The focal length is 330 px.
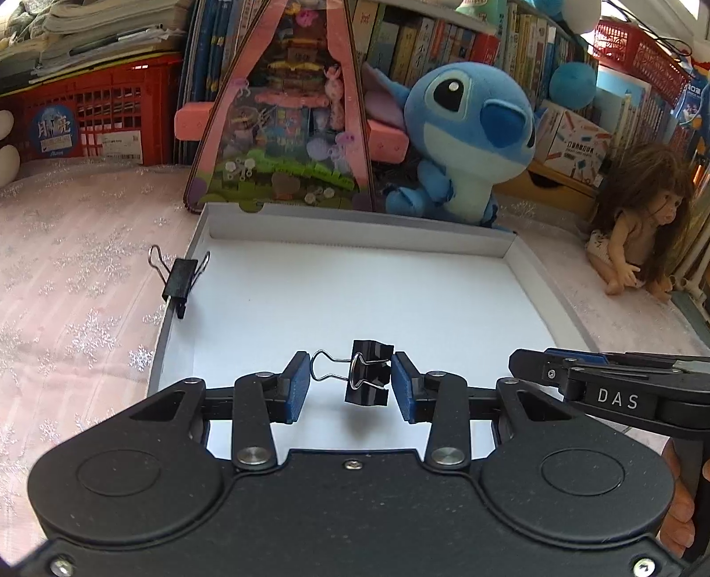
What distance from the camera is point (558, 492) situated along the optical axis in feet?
0.139

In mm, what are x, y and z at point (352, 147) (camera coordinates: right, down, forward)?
(0, -114, 270)

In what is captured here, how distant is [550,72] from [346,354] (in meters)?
0.489

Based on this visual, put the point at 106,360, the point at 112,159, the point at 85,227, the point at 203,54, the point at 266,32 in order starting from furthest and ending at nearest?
the point at 112,159, the point at 203,54, the point at 85,227, the point at 266,32, the point at 106,360

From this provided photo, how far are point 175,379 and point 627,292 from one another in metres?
0.552

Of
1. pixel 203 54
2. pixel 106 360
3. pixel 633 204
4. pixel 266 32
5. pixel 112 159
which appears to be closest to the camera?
pixel 106 360

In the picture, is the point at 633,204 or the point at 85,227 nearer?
the point at 85,227

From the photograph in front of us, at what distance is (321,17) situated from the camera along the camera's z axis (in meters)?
0.190

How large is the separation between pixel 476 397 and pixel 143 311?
20.2cm

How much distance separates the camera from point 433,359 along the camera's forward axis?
0.709 feet

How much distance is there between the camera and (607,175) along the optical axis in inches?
15.39

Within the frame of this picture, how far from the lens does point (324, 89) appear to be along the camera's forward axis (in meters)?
0.243

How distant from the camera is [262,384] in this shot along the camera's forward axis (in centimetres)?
9.6

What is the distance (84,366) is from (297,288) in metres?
0.160

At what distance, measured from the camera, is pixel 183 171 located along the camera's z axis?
1.074 feet

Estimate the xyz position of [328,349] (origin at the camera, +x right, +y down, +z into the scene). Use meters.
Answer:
(-0.016, 0.043, 0.204)

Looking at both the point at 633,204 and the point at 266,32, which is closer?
the point at 266,32

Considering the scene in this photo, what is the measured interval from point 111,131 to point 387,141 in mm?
327

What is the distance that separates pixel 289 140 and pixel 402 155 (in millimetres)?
112

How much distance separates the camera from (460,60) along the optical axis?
334 mm

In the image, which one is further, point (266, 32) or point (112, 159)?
point (112, 159)

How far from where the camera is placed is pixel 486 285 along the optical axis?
0.954ft

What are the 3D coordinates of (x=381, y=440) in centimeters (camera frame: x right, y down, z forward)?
(1.5, 8.8, 16.5)
